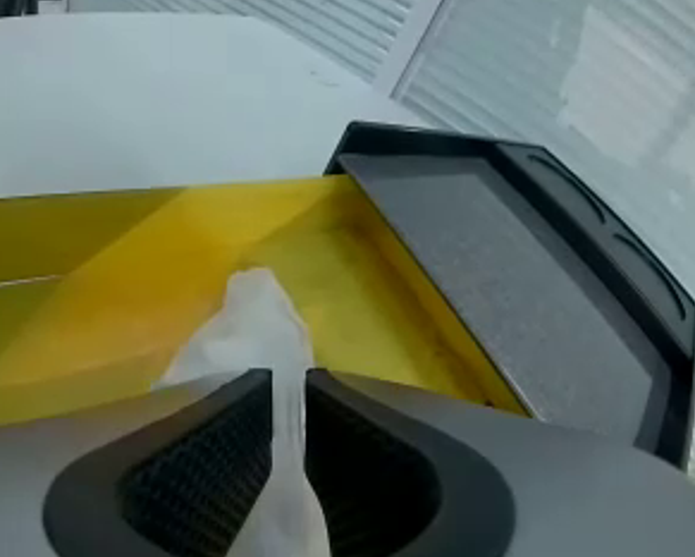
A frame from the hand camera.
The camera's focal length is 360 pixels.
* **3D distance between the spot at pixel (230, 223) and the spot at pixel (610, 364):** 20.4 cm.
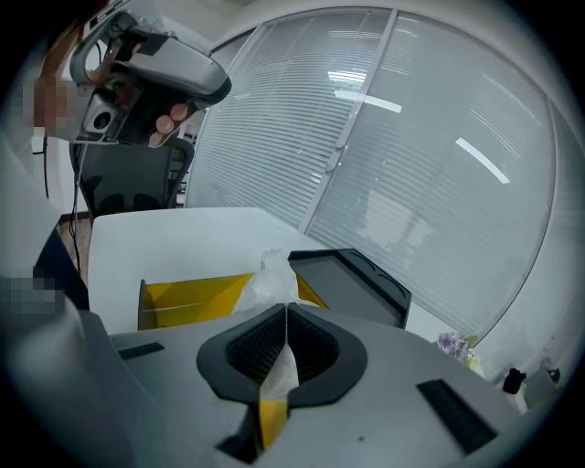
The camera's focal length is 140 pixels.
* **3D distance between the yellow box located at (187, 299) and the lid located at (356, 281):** 28.2 cm.
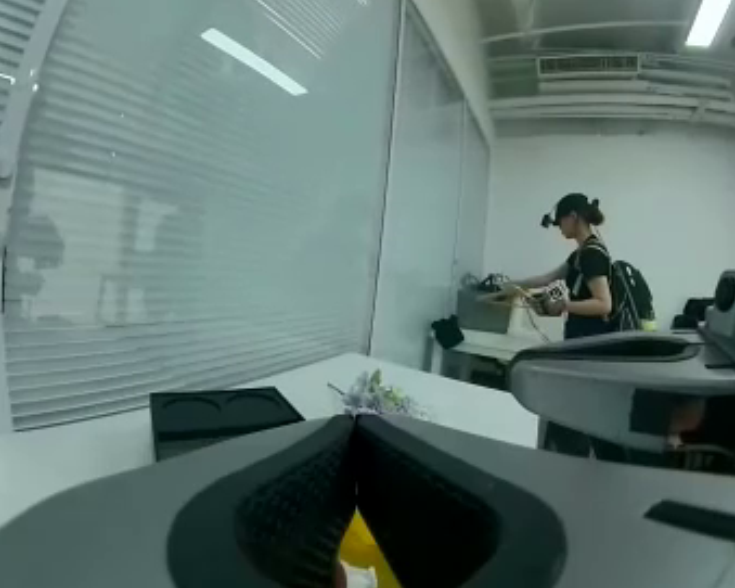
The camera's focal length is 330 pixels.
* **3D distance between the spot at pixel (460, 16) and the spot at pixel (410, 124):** 129.9 cm.
